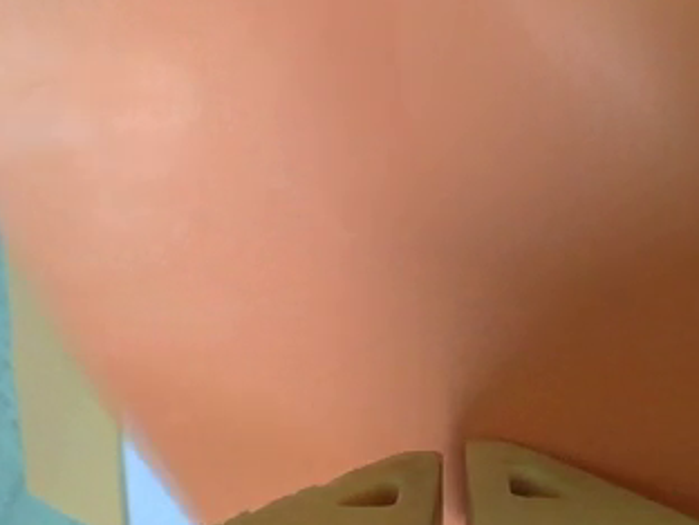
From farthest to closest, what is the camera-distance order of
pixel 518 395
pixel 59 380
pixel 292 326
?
1. pixel 59 380
2. pixel 292 326
3. pixel 518 395

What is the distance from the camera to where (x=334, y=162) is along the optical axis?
105mm

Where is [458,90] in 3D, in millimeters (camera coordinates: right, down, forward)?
(12, -18, 92)

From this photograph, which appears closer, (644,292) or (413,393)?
(644,292)

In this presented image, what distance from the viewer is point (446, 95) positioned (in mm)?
93

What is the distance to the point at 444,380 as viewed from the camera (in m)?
0.10

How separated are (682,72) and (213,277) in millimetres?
71

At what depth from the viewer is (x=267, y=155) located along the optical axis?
11.2cm

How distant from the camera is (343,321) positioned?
0.11 m

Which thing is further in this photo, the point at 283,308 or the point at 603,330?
the point at 283,308

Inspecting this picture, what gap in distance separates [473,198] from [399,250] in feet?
0.04

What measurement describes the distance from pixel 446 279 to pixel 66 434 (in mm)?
280

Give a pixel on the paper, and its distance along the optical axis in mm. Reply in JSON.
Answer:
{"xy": [525, 39], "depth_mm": 85}

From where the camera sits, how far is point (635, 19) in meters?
0.08

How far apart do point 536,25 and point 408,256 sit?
0.03m

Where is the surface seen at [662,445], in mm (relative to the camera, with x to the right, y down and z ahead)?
(31, 18, 86)

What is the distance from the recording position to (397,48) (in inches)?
3.75

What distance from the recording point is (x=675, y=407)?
8.4 centimetres
